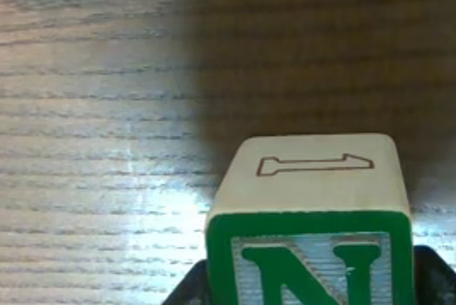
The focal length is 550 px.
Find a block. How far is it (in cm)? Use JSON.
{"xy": [308, 230], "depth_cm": 7.9}
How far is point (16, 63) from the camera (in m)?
0.107
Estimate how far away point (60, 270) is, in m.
0.119
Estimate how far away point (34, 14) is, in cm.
10.4
